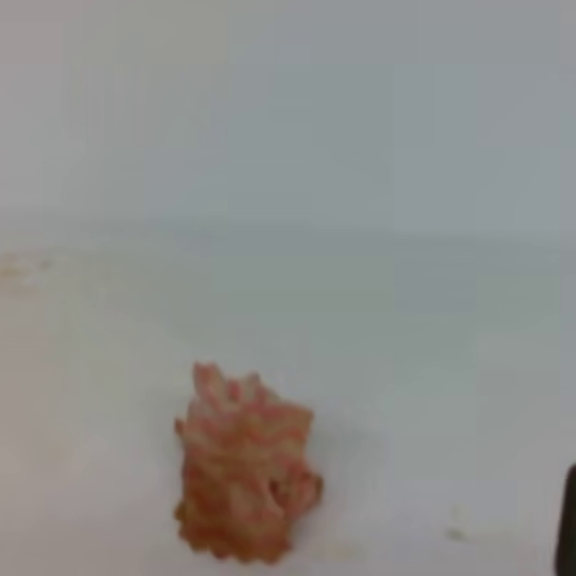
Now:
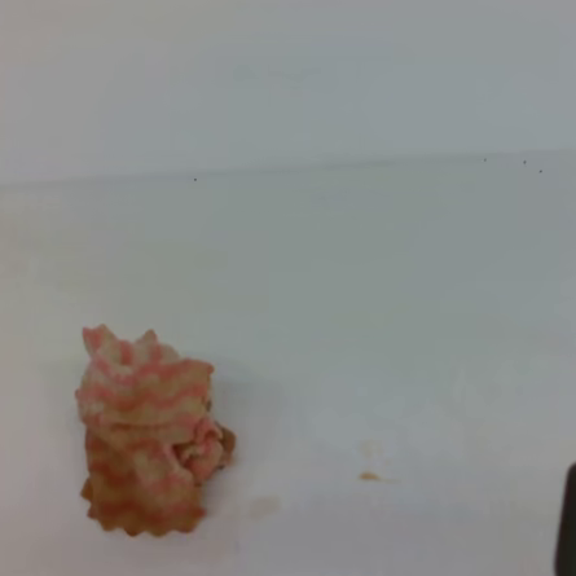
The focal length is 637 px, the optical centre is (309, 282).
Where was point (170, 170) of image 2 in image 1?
[231, 297]
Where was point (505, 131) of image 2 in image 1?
[548, 328]
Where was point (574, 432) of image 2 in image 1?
out of view
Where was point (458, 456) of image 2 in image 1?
out of view
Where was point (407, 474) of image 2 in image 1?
out of view
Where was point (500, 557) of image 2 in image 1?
out of view
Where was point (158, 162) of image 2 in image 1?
[222, 287]
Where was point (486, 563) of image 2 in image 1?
out of view
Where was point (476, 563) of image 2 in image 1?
out of view
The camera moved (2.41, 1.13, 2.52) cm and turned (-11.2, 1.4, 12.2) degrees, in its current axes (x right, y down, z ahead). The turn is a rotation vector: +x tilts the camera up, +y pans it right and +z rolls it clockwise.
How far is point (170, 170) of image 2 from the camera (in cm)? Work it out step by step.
Match in image 1: (231, 297)
Lens distortion: small
With the camera's turn undone = (231, 297) rotated by (11.2, -1.4, -12.2) degrees = (206, 190)
Parallax in x = 206 - 170 = 36 px
Pixels from centre = 206 - 309 = -103 px
Depth = (focal length × move right - pixels from centre × move ahead) / parallax = (637 × 2.41 - (-103) × 2.52) / 36 = (1535.17 - (-259.56)) / 36 = 1794.73 / 36 = 49.9 cm
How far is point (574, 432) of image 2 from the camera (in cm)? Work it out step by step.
Match in image 1: out of view, so can't triangulate
Depth ≈ 31.4 cm
